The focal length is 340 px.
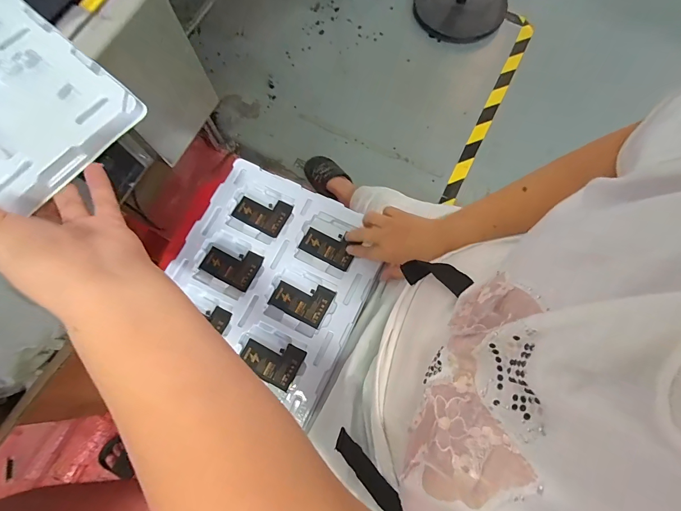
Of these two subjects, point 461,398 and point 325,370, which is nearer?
point 461,398

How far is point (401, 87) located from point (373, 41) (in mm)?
223

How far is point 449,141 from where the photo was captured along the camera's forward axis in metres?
1.197

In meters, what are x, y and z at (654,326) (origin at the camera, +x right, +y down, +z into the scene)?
(0.128, 0.029, 0.140)

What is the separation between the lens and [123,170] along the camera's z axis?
43.8 cm

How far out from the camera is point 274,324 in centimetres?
48.4

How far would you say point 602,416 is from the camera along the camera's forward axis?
14.0 cm

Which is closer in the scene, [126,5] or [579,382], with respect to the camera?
[579,382]

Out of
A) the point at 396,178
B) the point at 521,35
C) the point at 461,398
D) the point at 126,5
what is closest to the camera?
the point at 461,398

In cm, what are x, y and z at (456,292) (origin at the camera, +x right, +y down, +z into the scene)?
(10.1, 3.3, 30.0)

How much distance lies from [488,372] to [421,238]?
242mm

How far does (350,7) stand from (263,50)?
0.383m

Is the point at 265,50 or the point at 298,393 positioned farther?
the point at 265,50

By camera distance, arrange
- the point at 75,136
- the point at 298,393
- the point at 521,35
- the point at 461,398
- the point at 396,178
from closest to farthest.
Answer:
the point at 461,398, the point at 75,136, the point at 298,393, the point at 396,178, the point at 521,35

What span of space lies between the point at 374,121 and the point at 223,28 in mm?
700

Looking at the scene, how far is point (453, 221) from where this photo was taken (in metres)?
0.404

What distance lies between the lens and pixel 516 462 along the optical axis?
154mm

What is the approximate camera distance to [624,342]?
0.481ft

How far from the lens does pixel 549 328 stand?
0.168m

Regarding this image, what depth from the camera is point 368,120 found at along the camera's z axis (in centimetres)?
120.6

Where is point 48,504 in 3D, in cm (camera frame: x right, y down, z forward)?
(-48.8, 41.5, 57.2)

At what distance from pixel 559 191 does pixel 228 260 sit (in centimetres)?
42.9

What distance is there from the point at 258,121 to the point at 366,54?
0.474m
